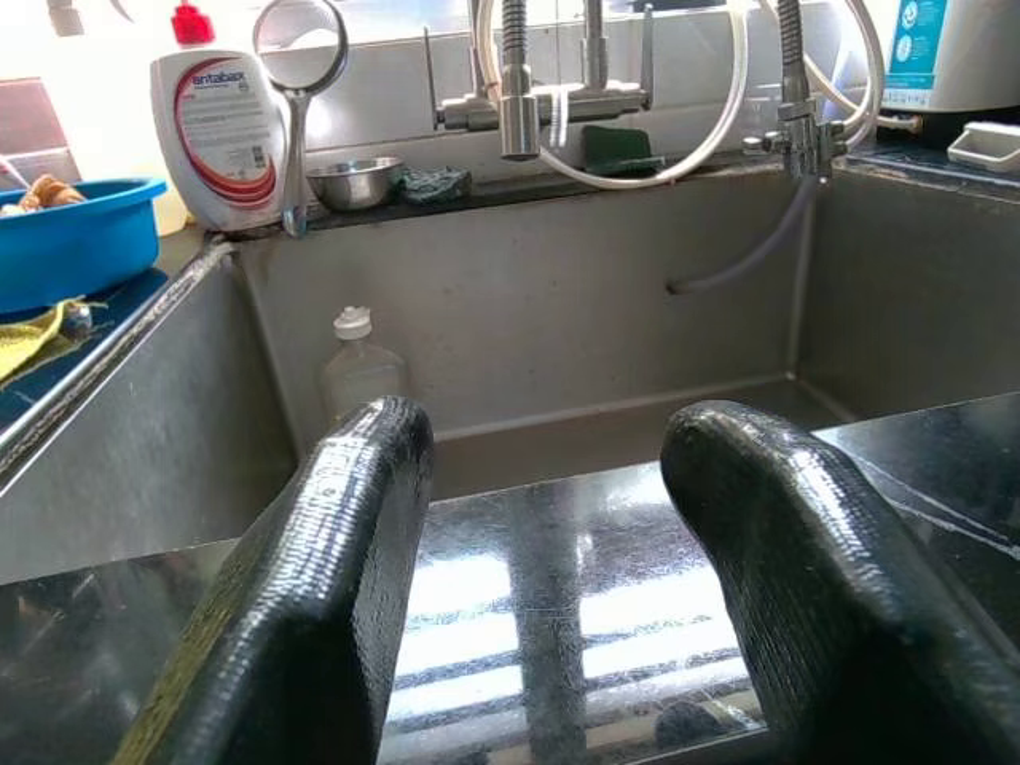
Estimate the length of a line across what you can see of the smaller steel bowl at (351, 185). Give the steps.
Physical span ≈ 7.4 cm
Opposite edges: (312, 190), (401, 179)
Span in pixels = √((401 - 312)² + (190 - 179)²) = 90 px
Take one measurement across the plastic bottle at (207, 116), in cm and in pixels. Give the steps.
Physical span ≈ 8.8 cm
Opposite edges: (157, 131), (270, 99)
Span in pixels = √((270 - 157)² + (131 - 99)²) = 117 px
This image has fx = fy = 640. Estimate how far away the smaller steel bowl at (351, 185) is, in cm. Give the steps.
Depth = focal length · physical span / span in pixels = 640 · 7.4 / 90 = 52.6 cm
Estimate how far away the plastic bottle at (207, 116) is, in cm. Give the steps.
Depth = focal length · physical span / span in pixels = 640 · 8.8 / 117 = 48.1 cm
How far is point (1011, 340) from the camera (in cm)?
41.8
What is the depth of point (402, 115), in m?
0.56
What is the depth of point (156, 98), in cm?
47.2
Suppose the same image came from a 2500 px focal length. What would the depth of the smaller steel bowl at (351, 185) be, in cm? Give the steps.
Depth = focal length · physical span / span in pixels = 2500 · 7.4 / 90 = 205.6 cm
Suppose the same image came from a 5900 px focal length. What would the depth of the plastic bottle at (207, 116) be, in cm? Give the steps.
Depth = focal length · physical span / span in pixels = 5900 · 8.8 / 117 = 443.8 cm
